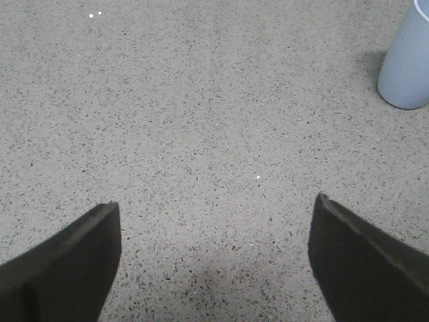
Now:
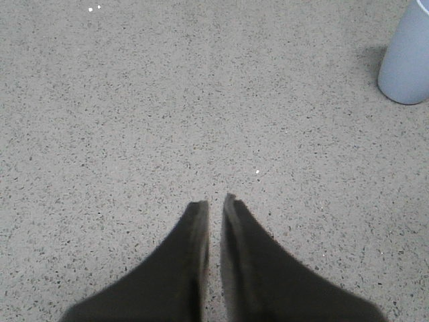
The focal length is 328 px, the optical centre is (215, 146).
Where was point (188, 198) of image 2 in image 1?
[189, 203]
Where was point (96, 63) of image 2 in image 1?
[97, 69]
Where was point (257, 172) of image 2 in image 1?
[258, 177]
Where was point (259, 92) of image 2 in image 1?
[259, 97]
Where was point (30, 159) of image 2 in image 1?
[31, 165]
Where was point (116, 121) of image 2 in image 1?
[117, 126]
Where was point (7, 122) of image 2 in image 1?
[8, 128]
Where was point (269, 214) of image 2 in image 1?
[270, 219]
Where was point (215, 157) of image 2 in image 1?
[215, 162]
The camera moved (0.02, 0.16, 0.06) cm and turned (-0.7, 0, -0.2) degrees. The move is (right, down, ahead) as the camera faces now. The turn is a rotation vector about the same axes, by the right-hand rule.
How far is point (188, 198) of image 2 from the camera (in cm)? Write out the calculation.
In image 1: (189, 203)
Lens distortion: small
Without the rotation = (189, 203) rotated by (0.7, 0, 0.2) degrees = (189, 199)
Disparity in x = 189 - 188 = 1 px, too small to triangulate
Depth ~ 28.9 cm
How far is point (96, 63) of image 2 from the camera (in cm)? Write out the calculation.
In image 1: (97, 69)
Lens distortion: small
Without the rotation = (97, 69) rotated by (0.7, 0, 0.2) degrees = (97, 64)
Disparity in x = 97 - 96 = 1 px, too small to triangulate
Depth ~ 37.6 cm
